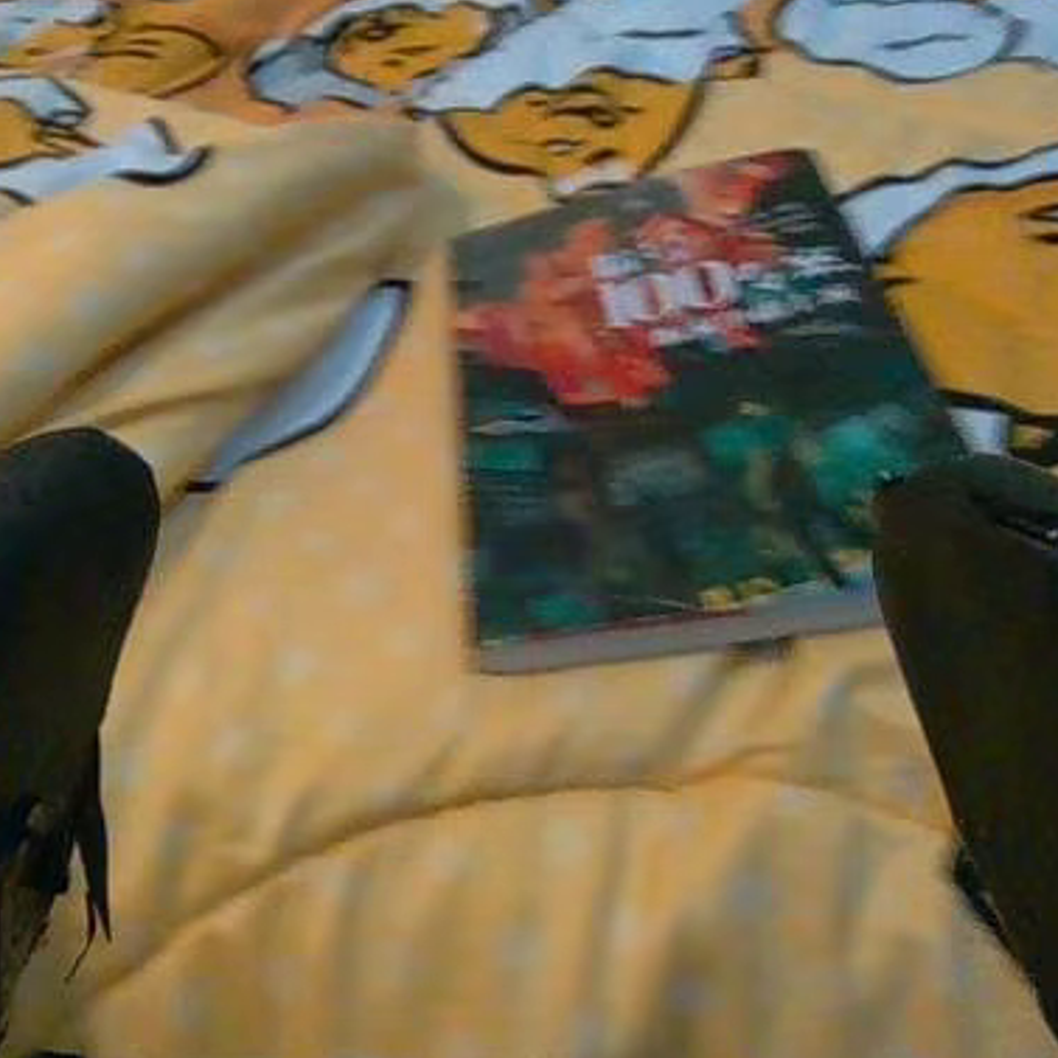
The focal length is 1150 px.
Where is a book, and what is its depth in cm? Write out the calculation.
Position in the image: (680, 402)
Edge pixels: (461, 445), (921, 369)
Size in the image = sqrt((921 - 461)^2 + (445 - 369)^2) = 466 px
Real size ≈ 14.0 cm
Depth = focal length * real size / size in the image = 1150 * 14.0 / 466 = 34.5 cm
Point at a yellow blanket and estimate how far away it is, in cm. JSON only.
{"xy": [360, 809], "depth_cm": 29.6}
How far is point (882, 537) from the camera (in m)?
0.100
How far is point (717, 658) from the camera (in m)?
0.299
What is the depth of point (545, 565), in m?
0.320
